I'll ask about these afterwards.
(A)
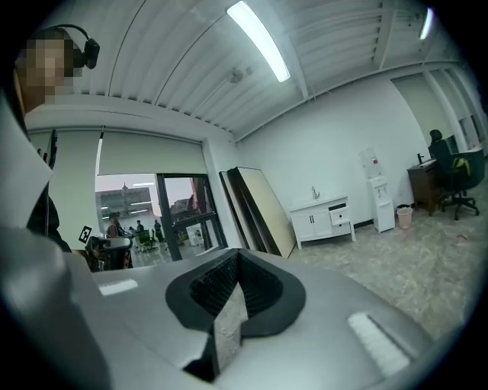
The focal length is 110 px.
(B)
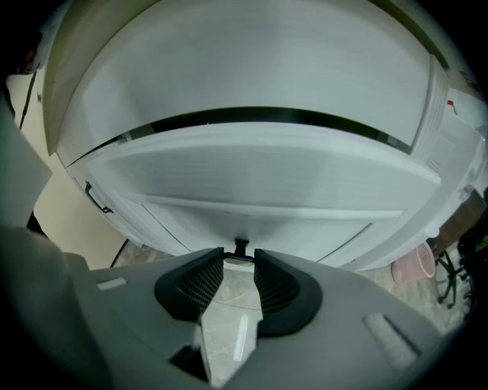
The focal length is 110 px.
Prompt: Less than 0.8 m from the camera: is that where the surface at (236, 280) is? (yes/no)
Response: Yes.

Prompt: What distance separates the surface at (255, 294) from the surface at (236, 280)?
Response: About 0.12 m.

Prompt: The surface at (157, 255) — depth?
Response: It's roughly 0.59 m from the lens.

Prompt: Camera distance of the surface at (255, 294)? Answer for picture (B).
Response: Approximately 0.46 m.

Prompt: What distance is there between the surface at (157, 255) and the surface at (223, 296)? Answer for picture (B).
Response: About 0.47 m, straight-line.

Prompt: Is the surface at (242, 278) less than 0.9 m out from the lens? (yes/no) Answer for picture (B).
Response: Yes.

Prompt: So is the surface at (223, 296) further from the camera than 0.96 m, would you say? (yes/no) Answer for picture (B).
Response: No.

